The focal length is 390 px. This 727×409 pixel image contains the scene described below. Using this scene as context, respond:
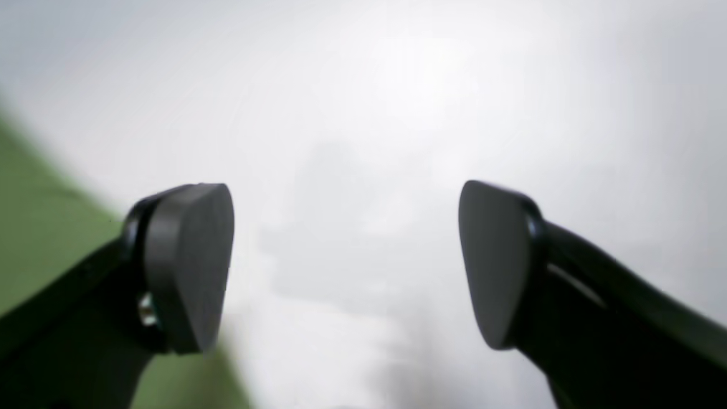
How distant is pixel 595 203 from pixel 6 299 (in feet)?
1.001

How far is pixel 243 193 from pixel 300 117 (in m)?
0.048

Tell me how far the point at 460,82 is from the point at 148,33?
17.4 centimetres

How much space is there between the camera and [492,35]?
0.618 feet

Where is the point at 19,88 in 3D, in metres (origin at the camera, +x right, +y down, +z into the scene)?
(-0.207, -0.070, 0.223)

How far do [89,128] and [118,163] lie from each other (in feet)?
0.098

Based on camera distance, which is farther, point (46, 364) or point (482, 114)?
point (482, 114)

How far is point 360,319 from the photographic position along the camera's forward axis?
182 millimetres

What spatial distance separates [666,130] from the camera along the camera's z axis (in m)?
0.175

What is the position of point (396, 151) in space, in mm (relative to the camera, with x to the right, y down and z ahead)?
(15, -25, 189)

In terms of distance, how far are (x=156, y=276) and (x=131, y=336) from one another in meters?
0.014

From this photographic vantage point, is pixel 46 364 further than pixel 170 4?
No

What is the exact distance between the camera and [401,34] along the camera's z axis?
0.638 ft

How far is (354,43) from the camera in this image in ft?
0.646

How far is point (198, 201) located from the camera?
82 mm

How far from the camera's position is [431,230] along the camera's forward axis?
183 millimetres

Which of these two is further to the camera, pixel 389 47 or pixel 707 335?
pixel 389 47

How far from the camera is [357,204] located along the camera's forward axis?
0.188 m

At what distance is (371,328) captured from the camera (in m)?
0.181

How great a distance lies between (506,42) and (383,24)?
5.9cm

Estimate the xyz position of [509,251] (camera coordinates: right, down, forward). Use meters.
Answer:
(0.030, 0.010, 0.083)
